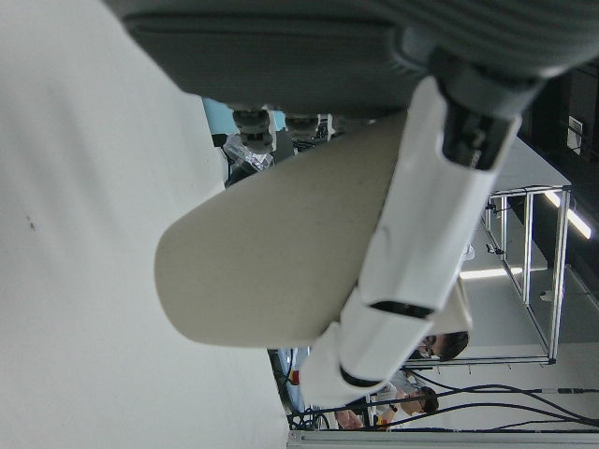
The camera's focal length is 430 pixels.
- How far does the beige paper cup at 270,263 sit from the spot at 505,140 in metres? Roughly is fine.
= 0.07
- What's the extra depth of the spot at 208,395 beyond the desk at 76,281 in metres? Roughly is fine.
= 0.18
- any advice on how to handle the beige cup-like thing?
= hold it with a light, steady grip so it doesn't get crushed or slip.
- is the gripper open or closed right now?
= it looks partly closed, with its fingers curled around something.
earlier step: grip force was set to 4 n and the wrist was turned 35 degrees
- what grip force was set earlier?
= 4 n
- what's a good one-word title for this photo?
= grasp
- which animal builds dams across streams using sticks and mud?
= beavers build dams out of sticks and mud.
